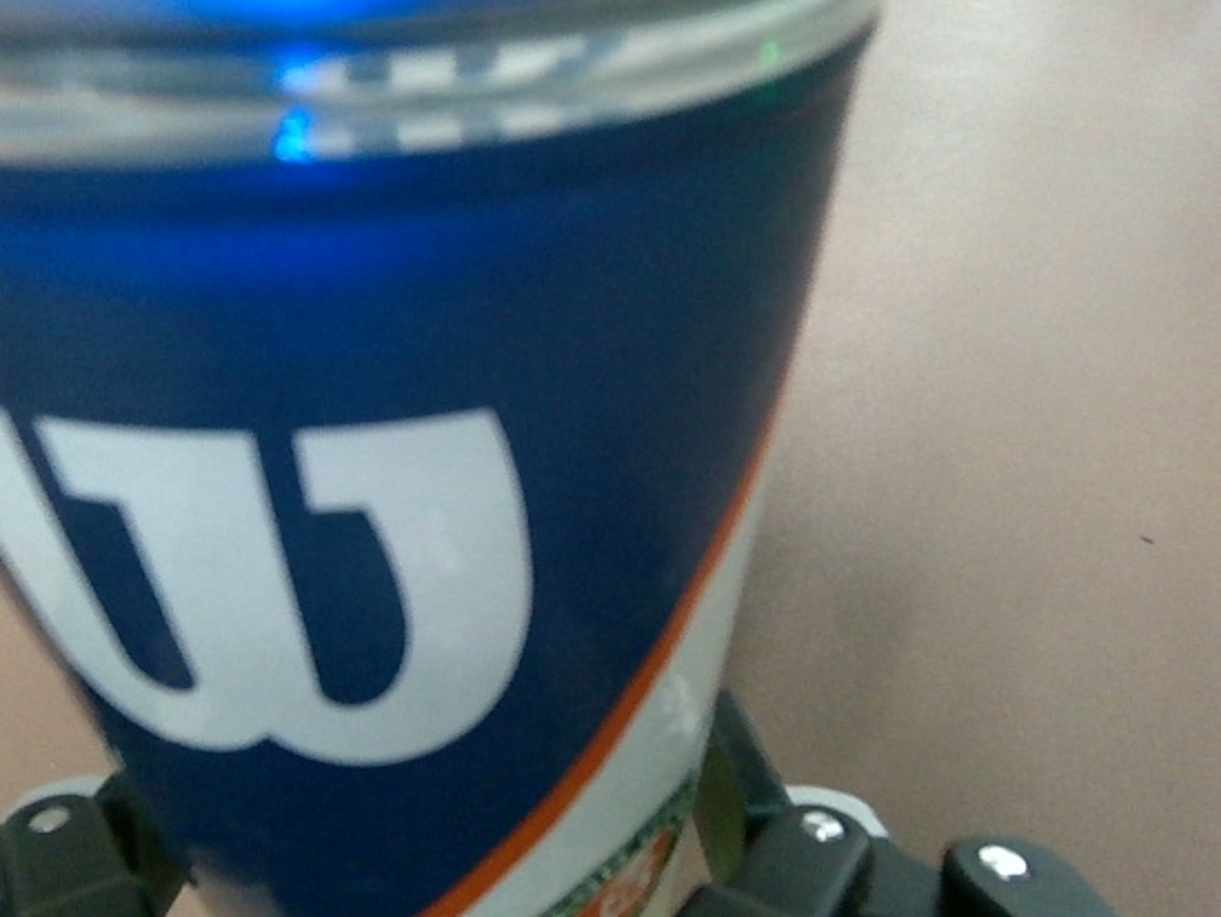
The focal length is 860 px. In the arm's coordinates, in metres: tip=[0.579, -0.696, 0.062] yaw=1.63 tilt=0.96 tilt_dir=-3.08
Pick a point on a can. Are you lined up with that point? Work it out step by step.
Can: at (336, 416)
Spot straight below the gripper: (463, 747)
Gap right in the image ~ -0.004 m
Gap up in the image ~ -0.022 m (as if seen from straight overhead; perspective puts the point's pixel above the landing spot)
Image right, in the arm's axes = (cos(yaw), sin(yaw)) = (cos(1.63), sin(1.63)) = (-0.059, 0.998)
Image up, in the arm's axes = (-sin(yaw), cos(yaw)) = (-0.998, -0.059)
Move = gap right * image right + gap up * image up = -0.004 * (-0.059, 0.998) + (-0.022) * (-0.998, -0.059) = (0.022, -0.003) m
New position = tip + move = (0.579, -0.696) + (0.022, -0.003) = (0.601, -0.699) m
Length of the move = sqrt(0.022**2 + (-0.003)**2) = 0.022 m
Lined up (within 0.02 m)? 0.022 >= 0.02, so no
